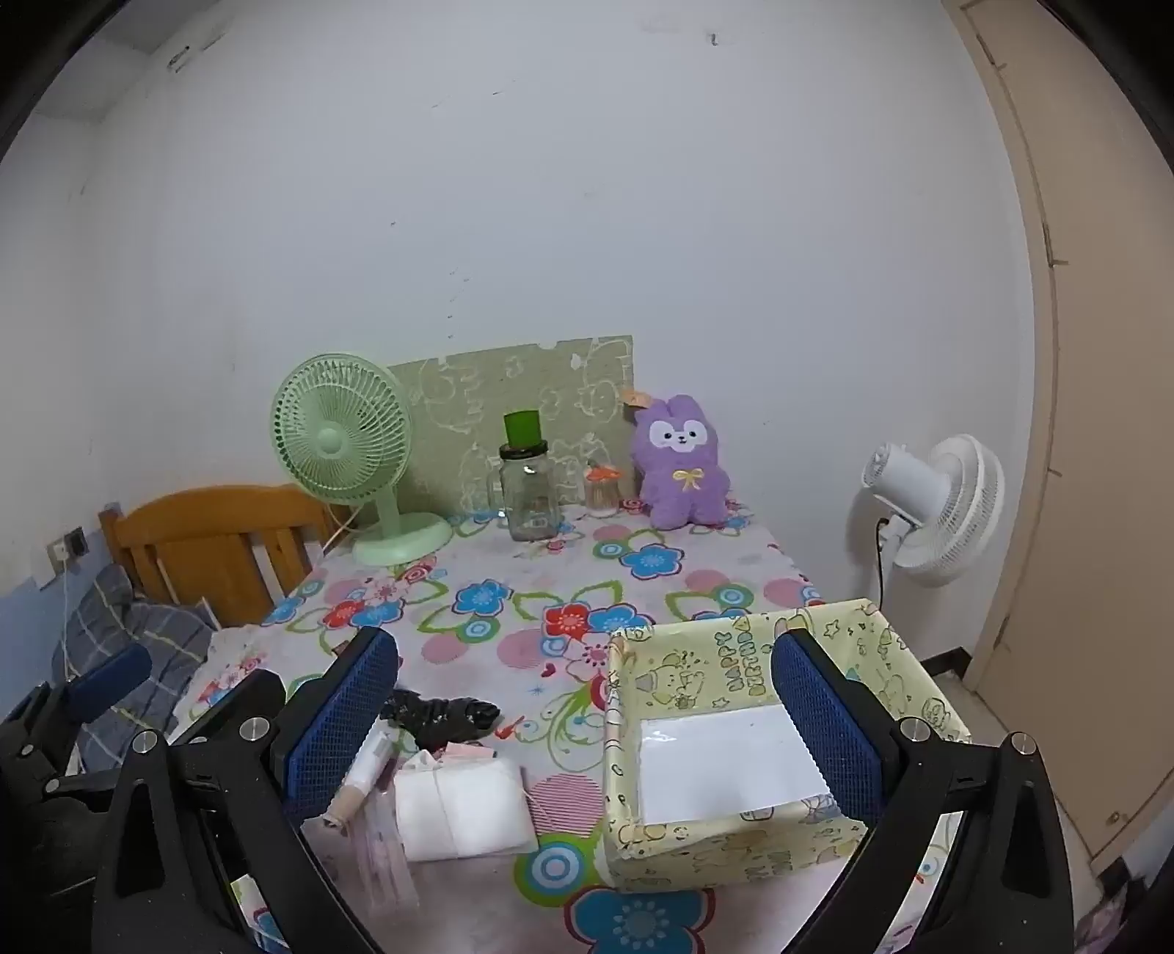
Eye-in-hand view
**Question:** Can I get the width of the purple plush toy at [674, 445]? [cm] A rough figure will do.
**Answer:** The purple plush toy at [674, 445]: about 12 centimetres.

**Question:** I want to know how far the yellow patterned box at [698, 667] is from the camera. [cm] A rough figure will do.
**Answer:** Close to 29 centimetres.

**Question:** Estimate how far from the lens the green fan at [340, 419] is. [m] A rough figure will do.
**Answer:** Close to 0.51 metres.

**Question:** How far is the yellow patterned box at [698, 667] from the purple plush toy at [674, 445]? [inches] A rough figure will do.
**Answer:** Estimated: 17 inches.

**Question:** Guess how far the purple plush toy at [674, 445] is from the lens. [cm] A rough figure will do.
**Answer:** That's 66 centimetres.

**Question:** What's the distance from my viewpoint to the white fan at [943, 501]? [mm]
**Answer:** Approximately 595 millimetres.

